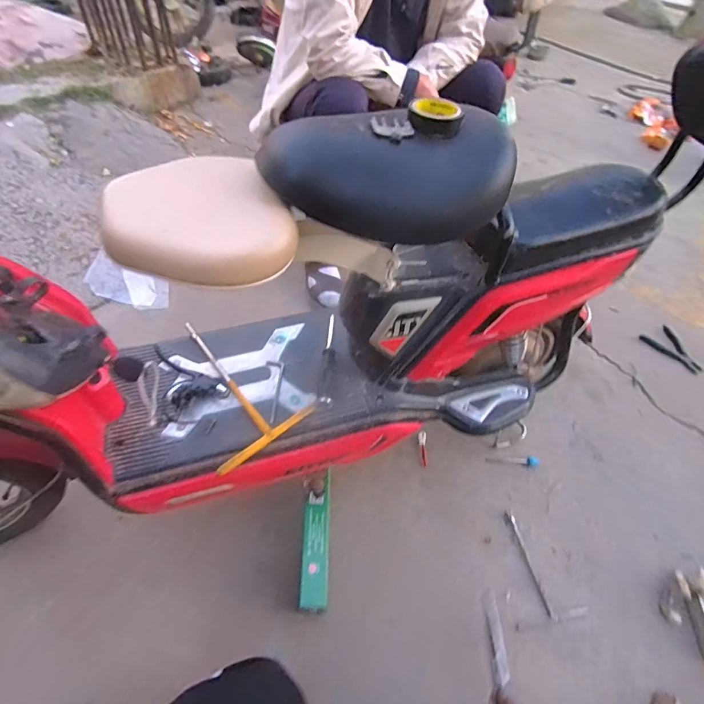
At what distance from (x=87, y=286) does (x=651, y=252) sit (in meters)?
2.183

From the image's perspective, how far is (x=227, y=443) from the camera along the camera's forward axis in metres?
0.631

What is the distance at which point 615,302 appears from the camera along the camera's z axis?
1.358 m

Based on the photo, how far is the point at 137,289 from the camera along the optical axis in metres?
1.255

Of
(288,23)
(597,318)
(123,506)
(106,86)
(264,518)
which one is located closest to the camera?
(123,506)

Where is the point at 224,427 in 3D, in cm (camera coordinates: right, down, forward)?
(-20.1, 11.9, 64.4)

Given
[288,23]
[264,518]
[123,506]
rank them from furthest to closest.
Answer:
[288,23], [264,518], [123,506]

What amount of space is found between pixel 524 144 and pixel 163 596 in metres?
2.251

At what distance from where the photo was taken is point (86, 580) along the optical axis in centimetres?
78.0

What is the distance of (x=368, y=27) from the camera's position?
1.009 meters

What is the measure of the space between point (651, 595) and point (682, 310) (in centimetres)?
90.1

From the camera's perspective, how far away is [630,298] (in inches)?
53.56

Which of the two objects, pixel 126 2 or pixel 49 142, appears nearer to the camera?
pixel 49 142

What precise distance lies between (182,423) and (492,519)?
27.20 inches

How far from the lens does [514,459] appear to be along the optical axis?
3.282ft

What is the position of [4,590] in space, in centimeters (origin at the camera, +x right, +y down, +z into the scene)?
(-63.8, 43.8, 75.2)

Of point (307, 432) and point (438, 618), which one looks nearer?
point (307, 432)

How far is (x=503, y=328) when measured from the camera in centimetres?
64.5

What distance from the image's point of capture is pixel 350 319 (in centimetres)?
67.8

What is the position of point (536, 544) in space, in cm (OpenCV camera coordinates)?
(39.7, 41.5, 88.2)

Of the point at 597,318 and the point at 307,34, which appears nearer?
the point at 307,34

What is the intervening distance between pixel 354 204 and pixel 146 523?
789mm

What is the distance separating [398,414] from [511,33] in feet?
4.482
